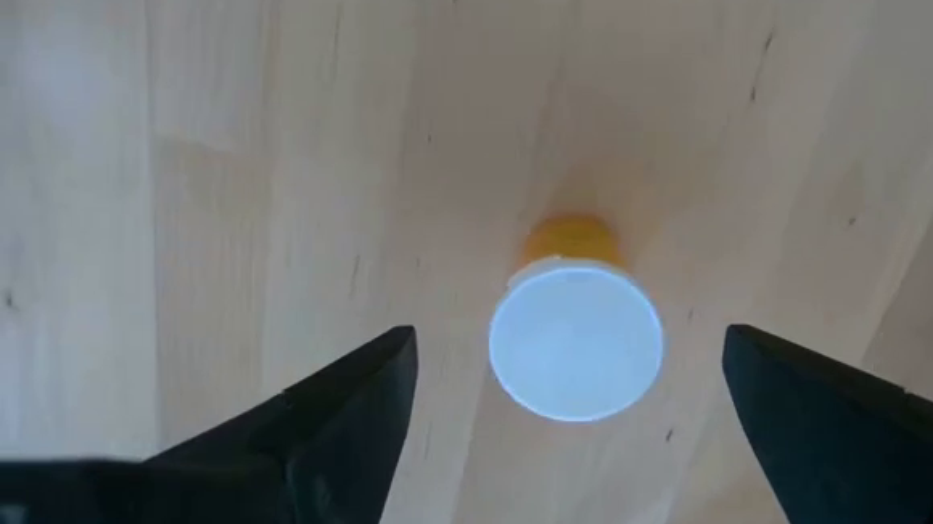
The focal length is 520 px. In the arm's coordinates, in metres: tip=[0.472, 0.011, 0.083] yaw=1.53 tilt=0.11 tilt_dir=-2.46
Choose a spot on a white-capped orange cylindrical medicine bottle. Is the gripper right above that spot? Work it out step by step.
White-capped orange cylindrical medicine bottle: at (575, 327)
Spot straight below the gripper: (559, 313)
Error right in the image ≈ 0.004 m
Error up in the image ≈ -0.004 m
Image right, in the arm's axes = (cos(yaw), sin(yaw)) = (cos(1.53), sin(1.53)) = (0.041, 0.999)
Image up, in the arm's axes = (-sin(yaw), cos(yaw)) = (-0.999, 0.041)
Move = error right × image right + error up × image up = 0.004 × (0.041, 0.999) + (-0.004) × (-0.999, 0.041) = (0.004, 0.004) m
Goal = tip + move = (0.472, 0.011) + (0.004, 0.004) = (0.476, 0.015) m
Length of the move = √(0.004² + 0.004²) = 0.006 m
Lined up (within 0.02 m)? 0.006 < 0.02, so yes
